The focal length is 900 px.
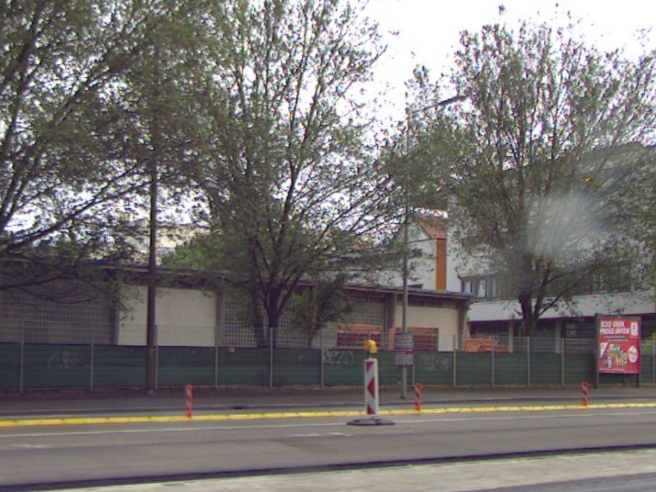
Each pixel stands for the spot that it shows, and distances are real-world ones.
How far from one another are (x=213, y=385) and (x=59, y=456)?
21.7 metres

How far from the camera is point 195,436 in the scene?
40.2 feet

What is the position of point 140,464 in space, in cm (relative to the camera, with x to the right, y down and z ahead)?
(-211, 237, 994)

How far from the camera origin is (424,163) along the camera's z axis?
3223cm

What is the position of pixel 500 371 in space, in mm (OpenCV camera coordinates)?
(7509, 5468, 42673)

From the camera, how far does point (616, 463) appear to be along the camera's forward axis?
13.1m

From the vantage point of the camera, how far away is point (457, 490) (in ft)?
32.7

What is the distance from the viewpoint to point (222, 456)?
1090 centimetres

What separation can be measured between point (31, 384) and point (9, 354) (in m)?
1.14

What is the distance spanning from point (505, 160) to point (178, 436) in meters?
32.4

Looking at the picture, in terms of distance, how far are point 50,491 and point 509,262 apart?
38.2 meters

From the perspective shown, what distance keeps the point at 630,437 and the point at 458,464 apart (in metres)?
5.32

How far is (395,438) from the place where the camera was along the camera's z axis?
13.7m

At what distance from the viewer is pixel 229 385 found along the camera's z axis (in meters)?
31.6

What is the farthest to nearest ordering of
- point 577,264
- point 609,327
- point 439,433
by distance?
point 609,327, point 577,264, point 439,433

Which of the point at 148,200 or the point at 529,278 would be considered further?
the point at 529,278

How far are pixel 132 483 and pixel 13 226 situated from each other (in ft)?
69.9

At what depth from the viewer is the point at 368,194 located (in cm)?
3315

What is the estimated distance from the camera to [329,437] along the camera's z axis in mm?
13270

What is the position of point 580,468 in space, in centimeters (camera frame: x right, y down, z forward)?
(310, 272, 1203)

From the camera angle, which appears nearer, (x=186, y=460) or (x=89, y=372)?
(x=186, y=460)

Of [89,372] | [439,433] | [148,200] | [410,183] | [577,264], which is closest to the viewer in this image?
[439,433]

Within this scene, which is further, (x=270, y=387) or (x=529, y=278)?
(x=529, y=278)
